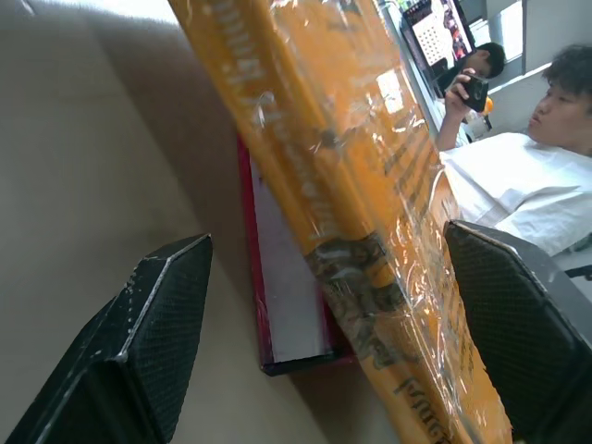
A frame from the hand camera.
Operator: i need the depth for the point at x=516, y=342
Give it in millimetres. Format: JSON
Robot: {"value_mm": 69}
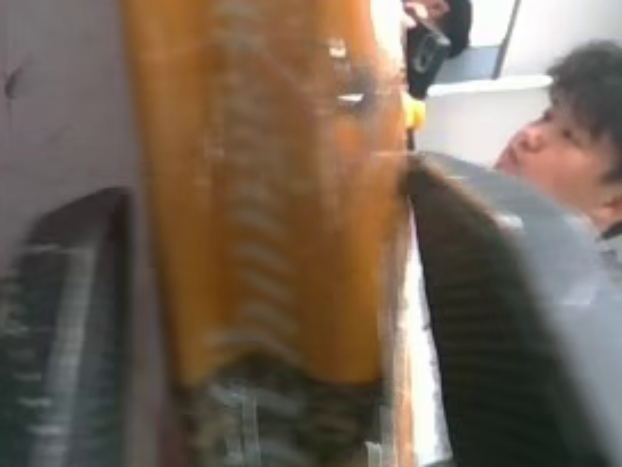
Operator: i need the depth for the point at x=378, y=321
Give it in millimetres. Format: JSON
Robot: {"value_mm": 92}
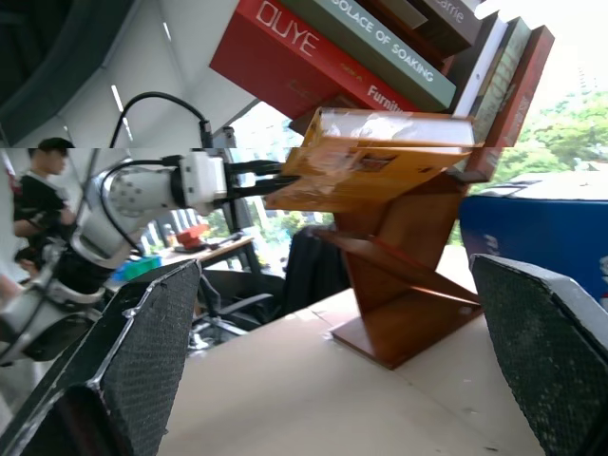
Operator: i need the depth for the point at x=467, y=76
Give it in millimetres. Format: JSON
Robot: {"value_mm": 449}
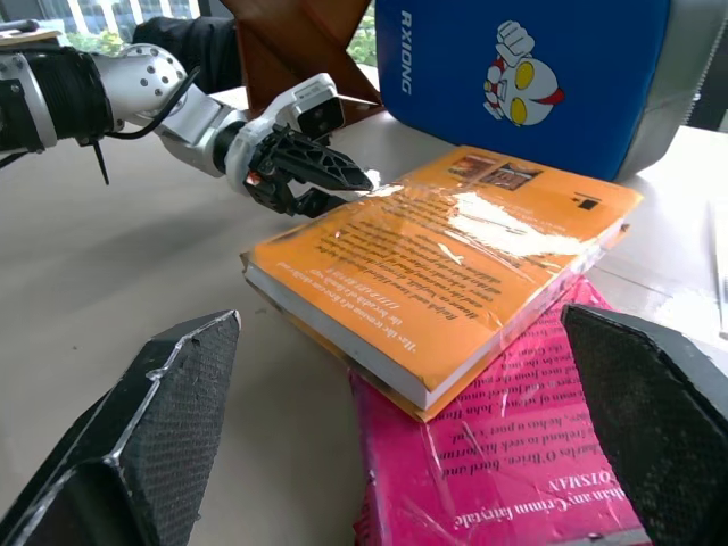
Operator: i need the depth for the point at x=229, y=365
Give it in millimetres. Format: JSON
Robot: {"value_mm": 98}
